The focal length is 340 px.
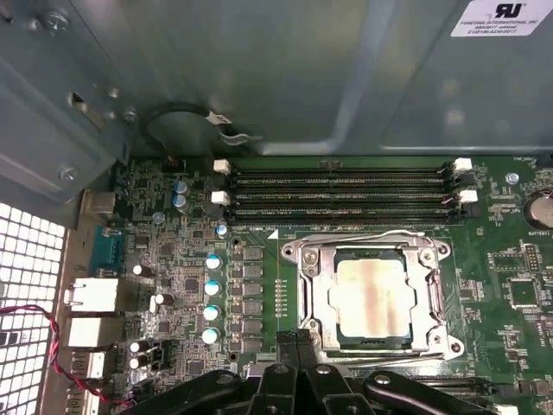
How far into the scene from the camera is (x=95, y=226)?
20.0 cm

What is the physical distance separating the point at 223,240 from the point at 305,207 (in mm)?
55

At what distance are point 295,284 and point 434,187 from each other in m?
0.107

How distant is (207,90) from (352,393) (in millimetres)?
140

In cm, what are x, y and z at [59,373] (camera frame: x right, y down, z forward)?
(-10.6, 7.9, 16.6)

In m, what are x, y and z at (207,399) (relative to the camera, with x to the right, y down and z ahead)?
(-0.019, 0.053, 0.097)

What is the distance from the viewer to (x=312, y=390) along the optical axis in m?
0.102

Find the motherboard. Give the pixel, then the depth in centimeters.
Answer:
[182, 259], 20.8 centimeters

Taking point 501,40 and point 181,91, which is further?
point 181,91

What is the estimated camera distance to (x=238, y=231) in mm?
213

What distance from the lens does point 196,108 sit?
0.577ft

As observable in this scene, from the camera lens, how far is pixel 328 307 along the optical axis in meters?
0.193

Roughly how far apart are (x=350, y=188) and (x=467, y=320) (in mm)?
103

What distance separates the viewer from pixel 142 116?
0.568 ft

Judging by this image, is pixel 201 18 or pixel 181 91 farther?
pixel 181 91

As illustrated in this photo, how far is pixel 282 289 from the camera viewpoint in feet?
0.665

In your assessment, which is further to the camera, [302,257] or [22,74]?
[302,257]

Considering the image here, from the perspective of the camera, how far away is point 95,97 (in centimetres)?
15.2
